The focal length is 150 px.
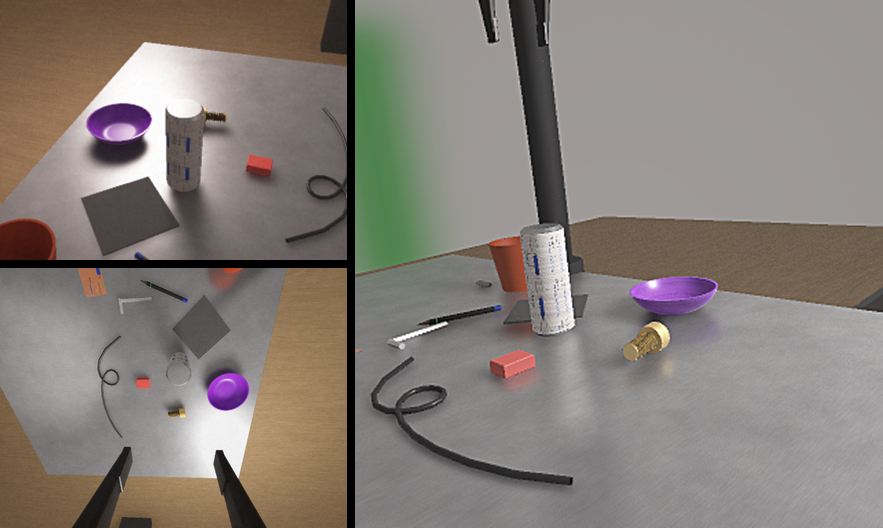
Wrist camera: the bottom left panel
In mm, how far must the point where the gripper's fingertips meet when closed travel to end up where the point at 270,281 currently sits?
444

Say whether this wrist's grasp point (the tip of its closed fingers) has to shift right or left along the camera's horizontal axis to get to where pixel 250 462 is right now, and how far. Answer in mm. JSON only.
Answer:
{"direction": "right", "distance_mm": 802}

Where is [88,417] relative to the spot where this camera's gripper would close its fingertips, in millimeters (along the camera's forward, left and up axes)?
(404, 297, -23)

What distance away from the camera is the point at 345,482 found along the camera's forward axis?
1.602 metres

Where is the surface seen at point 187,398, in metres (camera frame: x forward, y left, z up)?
(0.471, -0.046, -0.003)

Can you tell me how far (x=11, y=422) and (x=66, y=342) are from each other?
1.700 meters

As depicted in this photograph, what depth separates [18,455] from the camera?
1644mm

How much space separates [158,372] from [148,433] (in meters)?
0.230

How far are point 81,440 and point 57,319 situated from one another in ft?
1.350

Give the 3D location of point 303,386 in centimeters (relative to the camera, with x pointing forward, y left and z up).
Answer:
(118.3, -103.0, 8.9)

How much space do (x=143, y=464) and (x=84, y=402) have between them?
330 mm

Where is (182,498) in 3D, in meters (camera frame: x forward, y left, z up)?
(1.833, -0.117, -1.242)

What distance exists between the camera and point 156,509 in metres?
1.955

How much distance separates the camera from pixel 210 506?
1877 mm

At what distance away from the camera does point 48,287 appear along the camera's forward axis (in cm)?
36.3

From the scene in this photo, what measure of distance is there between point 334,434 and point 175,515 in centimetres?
200.6

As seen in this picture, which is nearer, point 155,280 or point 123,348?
point 155,280

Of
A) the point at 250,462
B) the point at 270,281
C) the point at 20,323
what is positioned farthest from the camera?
the point at 250,462

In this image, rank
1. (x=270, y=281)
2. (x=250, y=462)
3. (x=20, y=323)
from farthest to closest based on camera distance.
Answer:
1. (x=250, y=462)
2. (x=20, y=323)
3. (x=270, y=281)

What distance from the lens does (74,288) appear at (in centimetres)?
36.1

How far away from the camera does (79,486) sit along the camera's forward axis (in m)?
1.818

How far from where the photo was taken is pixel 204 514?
76.93 inches

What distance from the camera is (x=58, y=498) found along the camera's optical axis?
1.948 meters

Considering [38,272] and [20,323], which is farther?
[20,323]

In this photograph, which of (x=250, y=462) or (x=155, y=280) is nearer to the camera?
(x=155, y=280)

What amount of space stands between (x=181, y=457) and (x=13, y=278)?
0.704 meters
